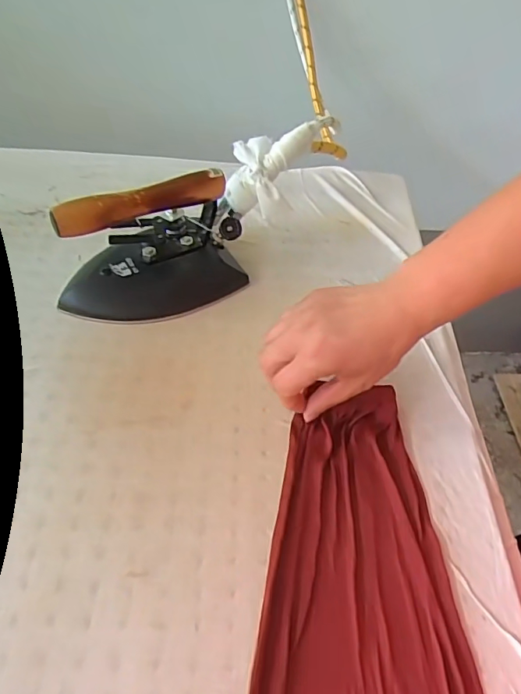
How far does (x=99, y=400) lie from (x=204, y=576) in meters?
0.183

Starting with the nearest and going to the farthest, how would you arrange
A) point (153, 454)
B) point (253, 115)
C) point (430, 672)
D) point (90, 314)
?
point (430, 672) < point (153, 454) < point (90, 314) < point (253, 115)

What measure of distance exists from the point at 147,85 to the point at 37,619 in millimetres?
1053

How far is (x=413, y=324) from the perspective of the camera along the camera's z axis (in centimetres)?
37.4

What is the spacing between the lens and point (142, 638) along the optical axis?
33.8cm

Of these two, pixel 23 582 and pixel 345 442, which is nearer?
pixel 23 582

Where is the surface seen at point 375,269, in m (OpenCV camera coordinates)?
(0.137, -0.093, 0.589)

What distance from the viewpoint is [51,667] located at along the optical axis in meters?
0.323

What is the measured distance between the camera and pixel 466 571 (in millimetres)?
385

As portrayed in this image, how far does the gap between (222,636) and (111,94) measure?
3.583 feet

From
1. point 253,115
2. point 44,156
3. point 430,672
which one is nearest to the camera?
point 430,672

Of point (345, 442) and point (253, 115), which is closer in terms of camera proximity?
point (345, 442)

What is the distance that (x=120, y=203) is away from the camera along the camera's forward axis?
1.499ft

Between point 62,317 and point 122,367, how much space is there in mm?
93

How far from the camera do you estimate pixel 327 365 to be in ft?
1.236

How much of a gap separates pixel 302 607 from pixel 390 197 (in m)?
0.538

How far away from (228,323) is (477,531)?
0.979ft

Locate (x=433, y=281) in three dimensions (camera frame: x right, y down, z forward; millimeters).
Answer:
(128, -49, 365)

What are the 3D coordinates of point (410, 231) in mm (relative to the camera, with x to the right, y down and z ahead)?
(195, -150, 641)

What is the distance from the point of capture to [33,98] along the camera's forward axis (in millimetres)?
1060

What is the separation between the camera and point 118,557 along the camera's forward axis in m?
0.370

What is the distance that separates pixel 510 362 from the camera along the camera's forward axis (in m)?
1.687

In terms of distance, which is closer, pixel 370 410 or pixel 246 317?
pixel 370 410
